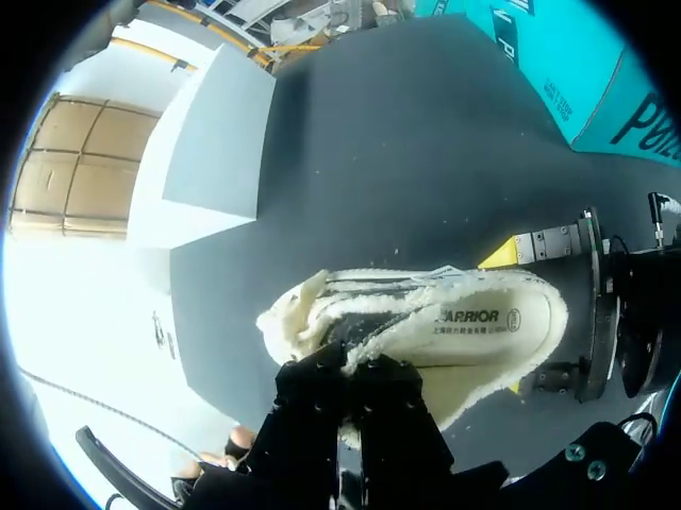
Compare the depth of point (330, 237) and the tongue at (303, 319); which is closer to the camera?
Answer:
The tongue at (303, 319)
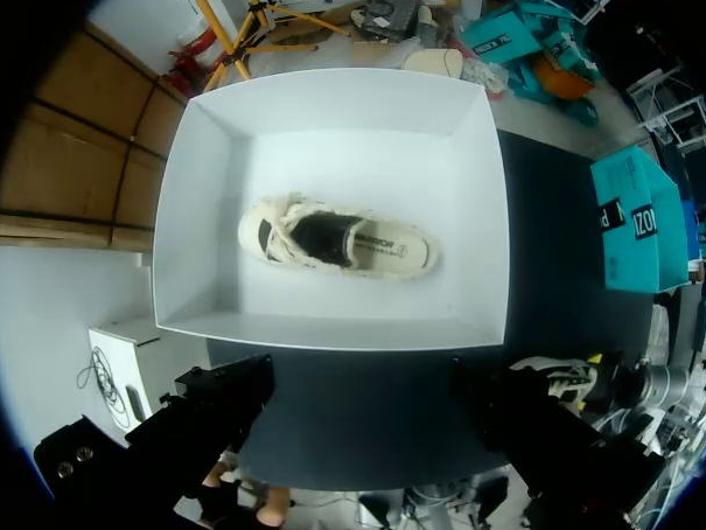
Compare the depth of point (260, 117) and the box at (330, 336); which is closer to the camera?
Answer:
The box at (330, 336)
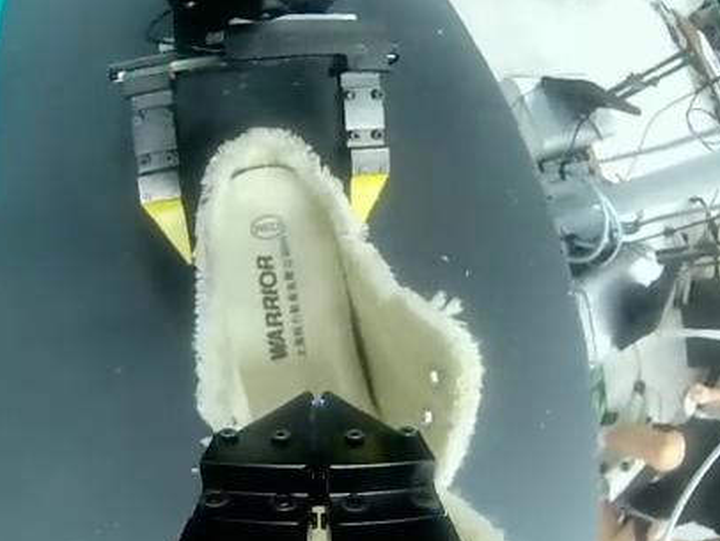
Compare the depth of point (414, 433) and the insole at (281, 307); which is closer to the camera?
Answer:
Point (414, 433)
